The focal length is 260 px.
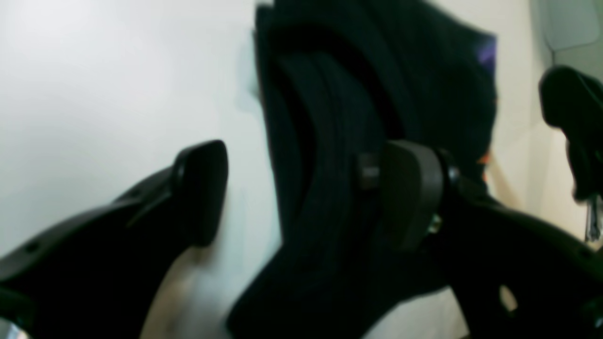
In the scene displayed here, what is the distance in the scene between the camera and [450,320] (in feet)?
0.858

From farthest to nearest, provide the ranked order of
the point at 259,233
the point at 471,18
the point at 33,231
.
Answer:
the point at 471,18, the point at 259,233, the point at 33,231

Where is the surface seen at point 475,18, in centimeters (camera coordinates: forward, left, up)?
(34.3, -22.9, 20.9)

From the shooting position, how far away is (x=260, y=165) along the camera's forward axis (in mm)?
166

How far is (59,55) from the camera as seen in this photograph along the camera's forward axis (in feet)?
0.392

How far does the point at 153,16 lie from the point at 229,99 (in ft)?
0.193

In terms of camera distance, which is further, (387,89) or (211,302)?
(387,89)

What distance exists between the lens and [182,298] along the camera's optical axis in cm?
13.9

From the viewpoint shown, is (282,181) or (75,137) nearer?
(75,137)

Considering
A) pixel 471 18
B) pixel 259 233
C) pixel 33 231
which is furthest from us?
pixel 471 18

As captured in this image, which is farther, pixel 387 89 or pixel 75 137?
pixel 387 89

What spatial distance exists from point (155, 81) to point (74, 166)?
0.058m

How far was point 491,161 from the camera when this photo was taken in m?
0.351

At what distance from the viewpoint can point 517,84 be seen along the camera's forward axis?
404mm

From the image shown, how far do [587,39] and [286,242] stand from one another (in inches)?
26.97

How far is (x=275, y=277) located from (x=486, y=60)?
39.5 cm

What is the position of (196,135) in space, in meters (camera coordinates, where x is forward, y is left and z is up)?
(0.147, 0.063, 0.021)

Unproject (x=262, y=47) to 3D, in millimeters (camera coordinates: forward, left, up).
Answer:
(168, 29, 82)

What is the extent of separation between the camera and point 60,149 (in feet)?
0.384

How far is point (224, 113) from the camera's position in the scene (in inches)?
6.17

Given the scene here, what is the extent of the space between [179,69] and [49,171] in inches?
3.13

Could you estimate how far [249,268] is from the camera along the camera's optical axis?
0.158 meters

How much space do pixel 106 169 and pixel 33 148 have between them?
2.9 cm
